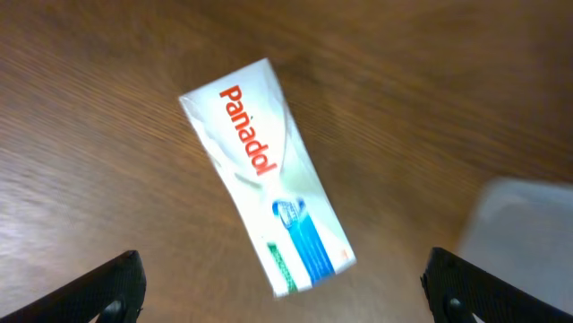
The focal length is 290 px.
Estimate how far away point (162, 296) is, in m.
0.184
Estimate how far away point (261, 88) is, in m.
0.149
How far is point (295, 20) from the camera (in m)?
0.175
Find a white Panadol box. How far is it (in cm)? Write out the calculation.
Location: (237, 112)
Edges: (222, 77), (316, 283)
Apparent size = √((316 - 222)² + (283 - 77)²) = 226 px
Actual size ≈ 12.0 cm
Distance = focal length × actual size / apparent size = 290 × 12.0 / 226 = 15.4 cm
